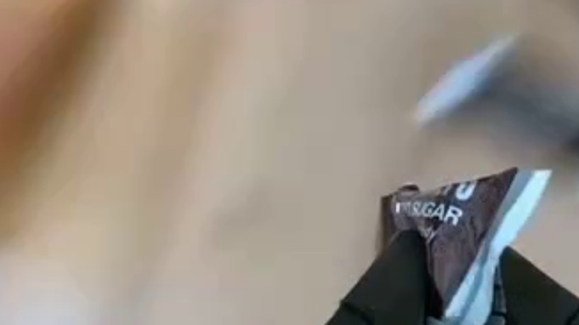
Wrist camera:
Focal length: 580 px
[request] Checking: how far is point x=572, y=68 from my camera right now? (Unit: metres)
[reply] About 0.21 metres.
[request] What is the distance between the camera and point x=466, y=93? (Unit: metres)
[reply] It's about 0.22 metres away.
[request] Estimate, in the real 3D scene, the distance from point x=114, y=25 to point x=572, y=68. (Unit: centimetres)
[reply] The distance is about 22 centimetres.
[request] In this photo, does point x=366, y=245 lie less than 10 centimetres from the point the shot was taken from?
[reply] No
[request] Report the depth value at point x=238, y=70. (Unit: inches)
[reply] I'd say 11 inches.
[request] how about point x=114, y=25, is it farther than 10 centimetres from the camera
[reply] Yes
